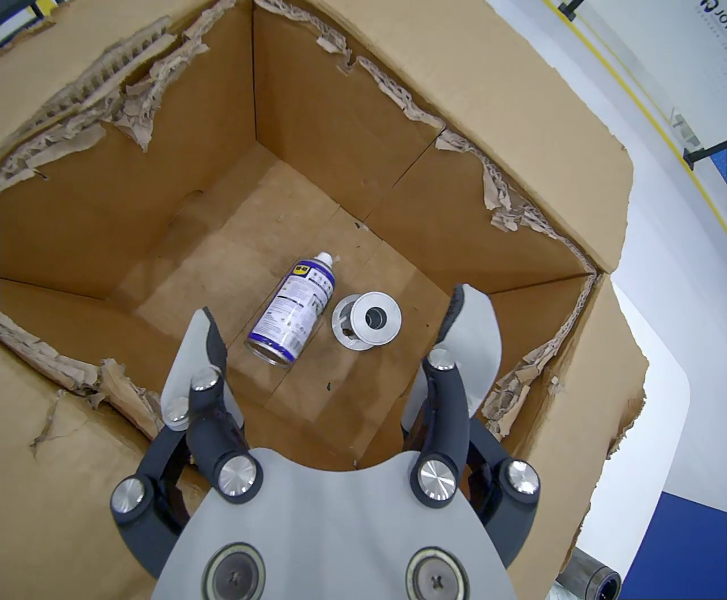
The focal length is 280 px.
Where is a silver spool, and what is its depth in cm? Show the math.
Position in the image: (364, 321)
Edge pixels: (362, 294), (370, 348)
Span in pixels = √((370 - 362)² + (348 - 294)²) = 55 px
Real span ≈ 4.5 cm
Depth = focal length × real span / span in pixels = 280 × 4.5 / 55 = 22.9 cm
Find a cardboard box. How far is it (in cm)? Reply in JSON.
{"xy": [183, 149], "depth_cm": 20.0}
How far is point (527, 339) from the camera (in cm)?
19.7
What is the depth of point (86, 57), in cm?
12.2
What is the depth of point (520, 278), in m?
0.23
